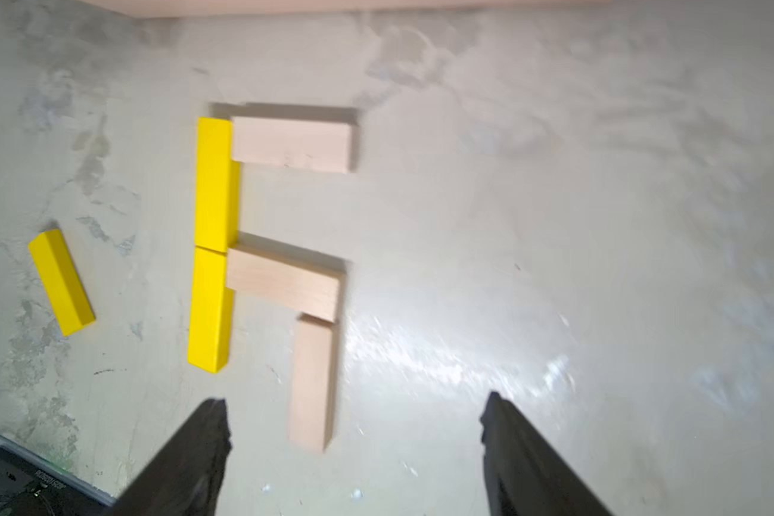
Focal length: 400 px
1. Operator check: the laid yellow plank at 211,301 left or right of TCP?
left
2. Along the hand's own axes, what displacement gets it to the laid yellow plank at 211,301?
4.4 inches to the left, 4.4 inches down, 7.1 inches forward
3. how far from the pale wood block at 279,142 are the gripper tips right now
8.0 inches
